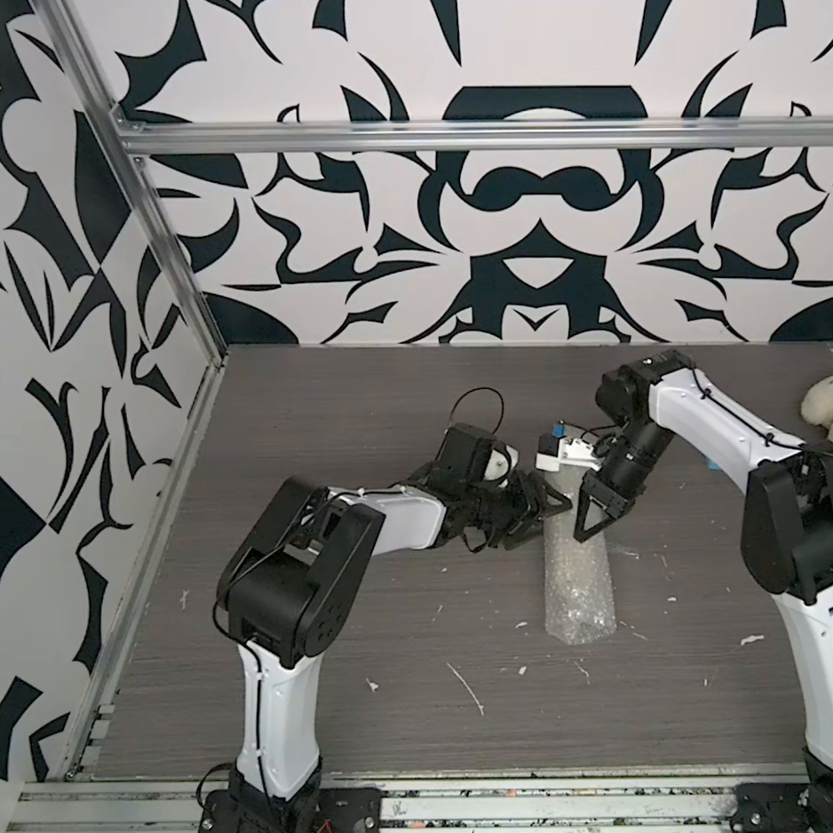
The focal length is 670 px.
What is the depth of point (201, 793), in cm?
75.1
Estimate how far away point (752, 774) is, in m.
0.81
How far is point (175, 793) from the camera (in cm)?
78.3
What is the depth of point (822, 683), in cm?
63.8
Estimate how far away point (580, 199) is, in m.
1.03
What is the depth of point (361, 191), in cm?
103.5
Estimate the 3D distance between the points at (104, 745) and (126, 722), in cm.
3.2
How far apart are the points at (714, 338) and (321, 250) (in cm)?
72.5
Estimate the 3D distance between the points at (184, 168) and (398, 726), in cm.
83.8
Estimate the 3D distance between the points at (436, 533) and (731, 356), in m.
0.76
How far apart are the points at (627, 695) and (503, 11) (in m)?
0.87
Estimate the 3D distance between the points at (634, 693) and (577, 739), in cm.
9.3
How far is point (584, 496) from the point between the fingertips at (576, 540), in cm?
6.8
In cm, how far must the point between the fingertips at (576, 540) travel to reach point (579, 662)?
15.7
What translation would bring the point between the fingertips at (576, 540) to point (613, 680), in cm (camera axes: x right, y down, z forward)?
4.3, 17.4, -3.1
